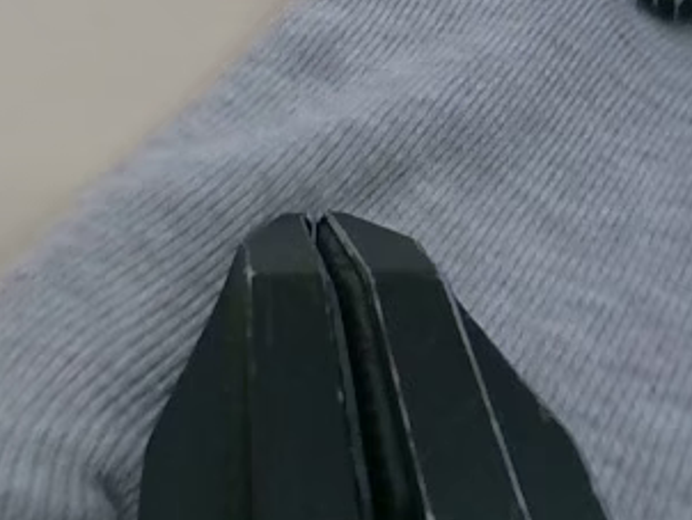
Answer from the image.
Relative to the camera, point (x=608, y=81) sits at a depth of 0.13 meters.
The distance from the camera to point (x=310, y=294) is 0.07 meters.
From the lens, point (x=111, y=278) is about 0.09 meters away.
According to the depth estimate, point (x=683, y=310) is 0.10 meters from the camera.
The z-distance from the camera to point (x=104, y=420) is 0.08 meters.
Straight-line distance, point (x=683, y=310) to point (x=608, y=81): 0.04 meters.
